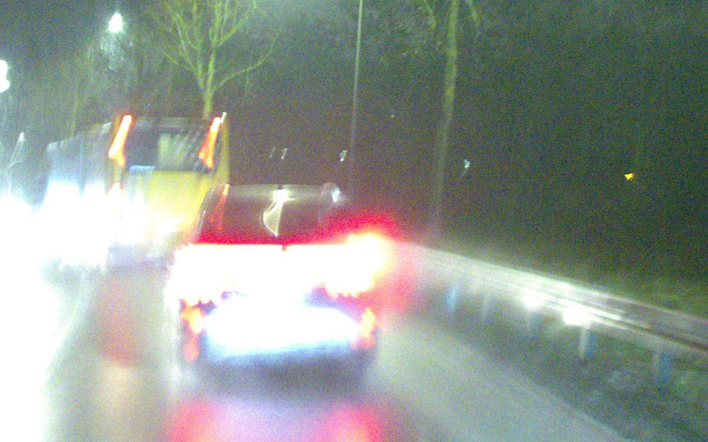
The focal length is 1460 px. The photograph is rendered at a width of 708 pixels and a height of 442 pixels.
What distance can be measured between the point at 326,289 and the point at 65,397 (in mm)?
2203

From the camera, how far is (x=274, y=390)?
1139 cm

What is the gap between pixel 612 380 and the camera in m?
11.2

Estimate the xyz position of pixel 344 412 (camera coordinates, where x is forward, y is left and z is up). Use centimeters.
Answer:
(1111, 7, -145)

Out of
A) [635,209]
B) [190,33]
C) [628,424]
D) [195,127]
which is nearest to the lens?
[628,424]

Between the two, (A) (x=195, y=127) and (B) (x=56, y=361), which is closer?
(B) (x=56, y=361)

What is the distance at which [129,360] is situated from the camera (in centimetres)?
1120

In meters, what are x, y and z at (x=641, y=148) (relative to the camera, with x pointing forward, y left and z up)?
(47.76, -9.41, 2.37)

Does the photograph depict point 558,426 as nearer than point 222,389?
Yes

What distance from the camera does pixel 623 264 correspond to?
108 ft

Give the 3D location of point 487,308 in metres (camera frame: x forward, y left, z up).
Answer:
(18.86, -1.72, -1.12)

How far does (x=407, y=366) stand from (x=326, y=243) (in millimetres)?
1161

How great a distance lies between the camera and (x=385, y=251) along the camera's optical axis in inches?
455

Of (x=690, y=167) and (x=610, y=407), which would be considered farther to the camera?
(x=690, y=167)

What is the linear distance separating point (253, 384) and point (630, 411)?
3.02 metres

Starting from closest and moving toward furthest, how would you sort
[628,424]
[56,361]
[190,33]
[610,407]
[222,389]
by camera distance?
[628,424] < [610,407] < [222,389] < [56,361] < [190,33]

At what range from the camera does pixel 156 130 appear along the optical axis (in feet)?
99.2

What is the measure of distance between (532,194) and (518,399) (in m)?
34.1

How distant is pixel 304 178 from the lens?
1147cm

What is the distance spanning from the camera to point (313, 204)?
38.0 feet

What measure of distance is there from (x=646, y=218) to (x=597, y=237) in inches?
67.8

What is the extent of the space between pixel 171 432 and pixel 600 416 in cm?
286

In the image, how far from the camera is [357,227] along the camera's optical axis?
37.5ft
